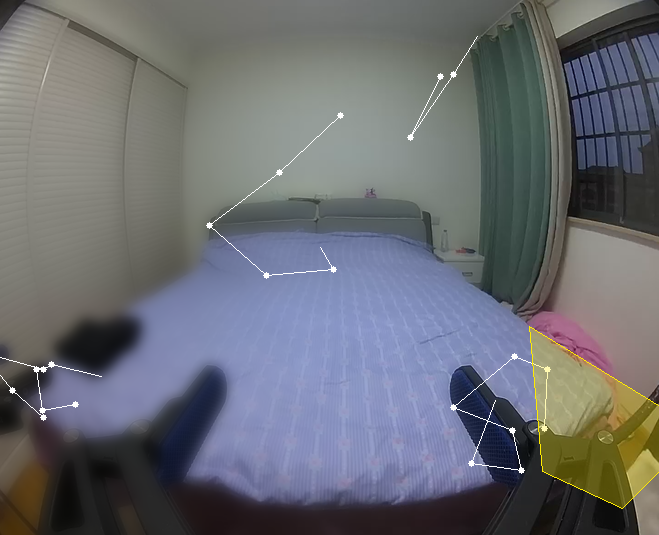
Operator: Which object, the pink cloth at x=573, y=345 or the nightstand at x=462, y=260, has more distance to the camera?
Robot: Farther: the nightstand
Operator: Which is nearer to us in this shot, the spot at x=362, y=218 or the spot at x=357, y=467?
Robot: I'd say the spot at x=357, y=467.
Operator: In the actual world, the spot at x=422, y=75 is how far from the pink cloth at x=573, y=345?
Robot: Looks like 2.60 m.
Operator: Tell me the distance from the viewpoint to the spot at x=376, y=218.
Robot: Depth: 2.26 m.
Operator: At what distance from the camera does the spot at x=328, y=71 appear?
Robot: It's about 2.26 m away.
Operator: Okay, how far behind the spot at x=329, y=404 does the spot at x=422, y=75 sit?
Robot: Close to 1.63 m.
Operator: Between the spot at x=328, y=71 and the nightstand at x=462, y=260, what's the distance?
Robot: About 2.19 m apart.
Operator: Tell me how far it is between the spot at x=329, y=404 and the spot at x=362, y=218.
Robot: approx 1.86 m
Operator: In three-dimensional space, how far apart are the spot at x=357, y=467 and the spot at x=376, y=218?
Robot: About 2.03 m apart.
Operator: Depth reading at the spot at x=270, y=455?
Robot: 0.42 m, roughly.
